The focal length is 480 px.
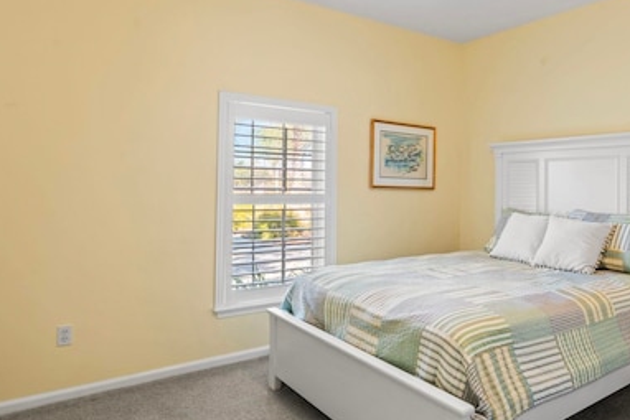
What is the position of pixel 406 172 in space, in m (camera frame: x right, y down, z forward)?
(0.82, -0.34, 4.13)

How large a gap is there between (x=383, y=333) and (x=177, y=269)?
1.68 meters

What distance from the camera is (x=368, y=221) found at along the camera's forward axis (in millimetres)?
3975

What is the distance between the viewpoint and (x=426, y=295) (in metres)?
2.23

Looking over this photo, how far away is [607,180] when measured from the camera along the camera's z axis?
312cm

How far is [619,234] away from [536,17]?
1933 mm

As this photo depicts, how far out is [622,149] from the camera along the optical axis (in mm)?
3030

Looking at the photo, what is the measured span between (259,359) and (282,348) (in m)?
0.73

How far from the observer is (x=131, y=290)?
3.17 m

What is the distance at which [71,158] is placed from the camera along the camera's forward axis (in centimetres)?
296

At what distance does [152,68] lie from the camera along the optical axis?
123 inches

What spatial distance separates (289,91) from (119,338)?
6.47 ft

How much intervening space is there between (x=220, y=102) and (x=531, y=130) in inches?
98.2

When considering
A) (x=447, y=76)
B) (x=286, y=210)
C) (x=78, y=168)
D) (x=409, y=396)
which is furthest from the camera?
(x=447, y=76)

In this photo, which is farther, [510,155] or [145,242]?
[510,155]

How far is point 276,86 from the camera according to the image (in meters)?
3.53

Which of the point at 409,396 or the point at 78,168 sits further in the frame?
the point at 78,168

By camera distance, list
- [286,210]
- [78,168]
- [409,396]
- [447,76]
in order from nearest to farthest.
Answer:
[409,396] → [78,168] → [286,210] → [447,76]

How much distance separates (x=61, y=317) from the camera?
9.82 ft

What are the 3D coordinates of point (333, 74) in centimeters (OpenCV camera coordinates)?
(17, -108, 376)

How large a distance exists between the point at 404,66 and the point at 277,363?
105 inches

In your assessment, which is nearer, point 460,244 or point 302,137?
point 302,137

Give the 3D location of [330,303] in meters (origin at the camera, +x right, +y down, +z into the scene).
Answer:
(0.10, 0.48, 2.52)
